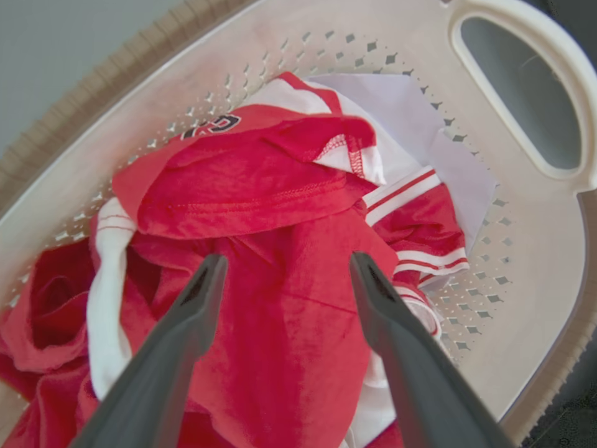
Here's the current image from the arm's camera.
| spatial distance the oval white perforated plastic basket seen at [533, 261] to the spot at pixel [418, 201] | 7.7 cm |
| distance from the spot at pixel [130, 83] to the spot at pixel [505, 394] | 22.7 cm |
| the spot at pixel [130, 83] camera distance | 11.9 cm |
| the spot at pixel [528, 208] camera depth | 18.4 cm |
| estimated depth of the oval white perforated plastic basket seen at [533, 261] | 18.3 cm |
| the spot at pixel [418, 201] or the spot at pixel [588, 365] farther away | the spot at pixel [588, 365] |
